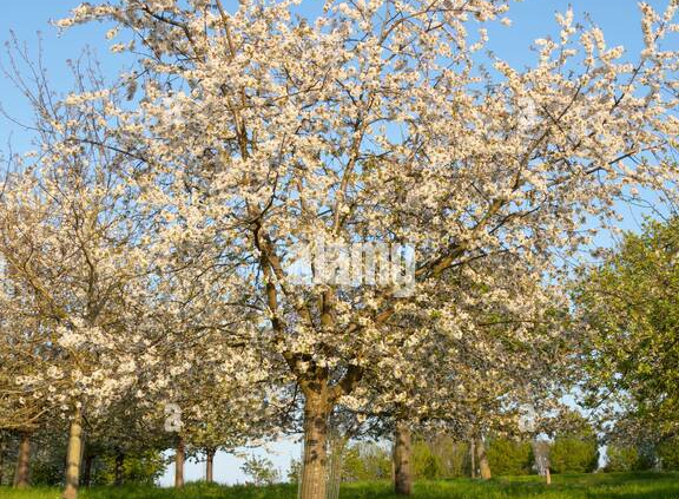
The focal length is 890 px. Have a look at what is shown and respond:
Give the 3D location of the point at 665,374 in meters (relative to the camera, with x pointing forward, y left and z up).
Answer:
(15.90, -5.93, -2.27)

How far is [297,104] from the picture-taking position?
63.8ft

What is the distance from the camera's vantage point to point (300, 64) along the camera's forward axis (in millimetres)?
19221

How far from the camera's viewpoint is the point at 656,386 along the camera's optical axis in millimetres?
16516

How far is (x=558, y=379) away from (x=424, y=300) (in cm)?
618

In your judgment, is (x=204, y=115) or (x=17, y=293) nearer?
(x=204, y=115)

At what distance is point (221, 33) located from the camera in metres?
20.3

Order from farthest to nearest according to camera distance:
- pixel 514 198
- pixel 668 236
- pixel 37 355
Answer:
pixel 37 355, pixel 514 198, pixel 668 236

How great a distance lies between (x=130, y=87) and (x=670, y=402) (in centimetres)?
1365

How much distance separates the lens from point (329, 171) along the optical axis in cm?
1986

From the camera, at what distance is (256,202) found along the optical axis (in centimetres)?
1833

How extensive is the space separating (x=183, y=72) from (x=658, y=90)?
1051cm

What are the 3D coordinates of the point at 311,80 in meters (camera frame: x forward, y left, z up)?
(19.49, 0.59, 3.61)

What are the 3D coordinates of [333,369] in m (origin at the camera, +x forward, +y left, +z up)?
(22.92, 0.17, -3.14)

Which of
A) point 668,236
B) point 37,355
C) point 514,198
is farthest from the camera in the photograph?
point 37,355

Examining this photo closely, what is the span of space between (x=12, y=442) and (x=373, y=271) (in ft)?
128

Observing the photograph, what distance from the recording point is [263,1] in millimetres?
20270

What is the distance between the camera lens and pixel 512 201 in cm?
2001

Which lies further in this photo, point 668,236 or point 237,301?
point 237,301

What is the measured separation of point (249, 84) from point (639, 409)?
390 inches

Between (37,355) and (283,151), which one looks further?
(37,355)

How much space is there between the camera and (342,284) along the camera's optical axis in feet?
64.1

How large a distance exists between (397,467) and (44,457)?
108 feet
